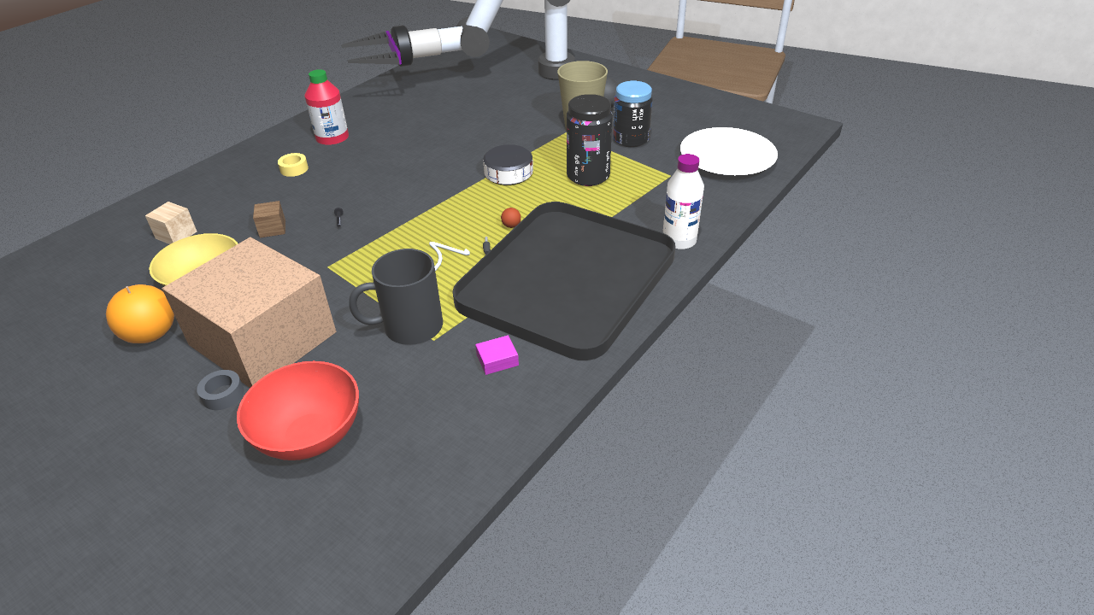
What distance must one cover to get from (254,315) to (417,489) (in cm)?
28.7

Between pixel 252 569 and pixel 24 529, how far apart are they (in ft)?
0.854

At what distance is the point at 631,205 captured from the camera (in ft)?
3.964

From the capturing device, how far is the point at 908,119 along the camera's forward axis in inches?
129.81

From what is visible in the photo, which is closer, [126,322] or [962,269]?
[126,322]

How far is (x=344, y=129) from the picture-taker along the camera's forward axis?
138.5cm

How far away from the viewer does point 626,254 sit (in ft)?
3.624

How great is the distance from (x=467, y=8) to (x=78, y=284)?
381.9cm

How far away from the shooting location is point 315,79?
4.308 ft

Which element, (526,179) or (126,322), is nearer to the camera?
(126,322)

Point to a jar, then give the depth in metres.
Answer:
(632, 114), 1.300 metres

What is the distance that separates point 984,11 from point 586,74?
3043 mm

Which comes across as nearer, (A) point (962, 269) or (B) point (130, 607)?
(B) point (130, 607)

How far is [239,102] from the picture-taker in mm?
3571

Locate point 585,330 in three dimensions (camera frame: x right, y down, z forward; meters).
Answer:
(0.050, 0.030, 0.982)

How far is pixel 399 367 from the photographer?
94.3 cm

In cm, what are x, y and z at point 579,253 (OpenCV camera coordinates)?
(4.8, -8.1, 110.9)

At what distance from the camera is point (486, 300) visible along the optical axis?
3.387 ft
